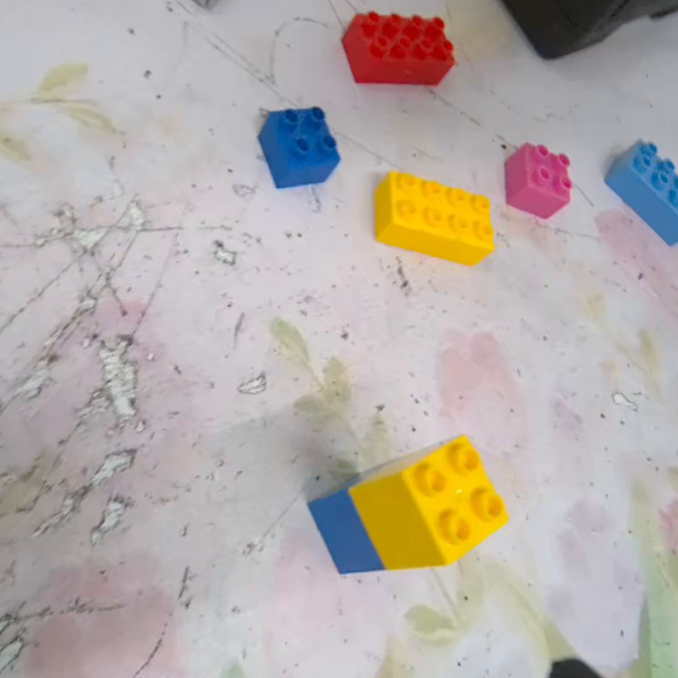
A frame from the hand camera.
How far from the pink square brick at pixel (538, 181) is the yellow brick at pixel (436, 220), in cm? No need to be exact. roughly 9 cm
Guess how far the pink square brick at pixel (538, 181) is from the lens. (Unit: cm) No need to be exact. roughly 36 cm
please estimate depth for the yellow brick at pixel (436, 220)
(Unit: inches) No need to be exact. roughly 13 in
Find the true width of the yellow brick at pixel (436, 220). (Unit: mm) roughly 36 mm
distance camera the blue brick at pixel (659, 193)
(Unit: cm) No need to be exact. roughly 41 cm
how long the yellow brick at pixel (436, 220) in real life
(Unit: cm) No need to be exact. roughly 7 cm
